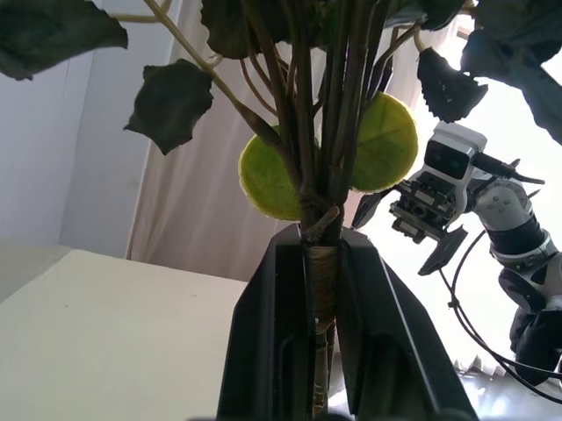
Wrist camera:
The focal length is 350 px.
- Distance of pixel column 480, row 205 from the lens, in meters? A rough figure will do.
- The depth is 0.37 m.
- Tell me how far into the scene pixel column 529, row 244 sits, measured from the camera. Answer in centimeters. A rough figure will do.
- Looks like 38 cm.
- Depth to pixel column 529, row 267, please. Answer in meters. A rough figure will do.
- It's roughly 0.39 m from the lens.
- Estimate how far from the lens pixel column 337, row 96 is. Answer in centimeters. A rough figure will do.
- It's 8 cm away.
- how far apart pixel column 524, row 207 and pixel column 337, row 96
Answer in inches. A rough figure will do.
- My estimate is 15 in.
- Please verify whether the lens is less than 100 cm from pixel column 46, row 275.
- yes
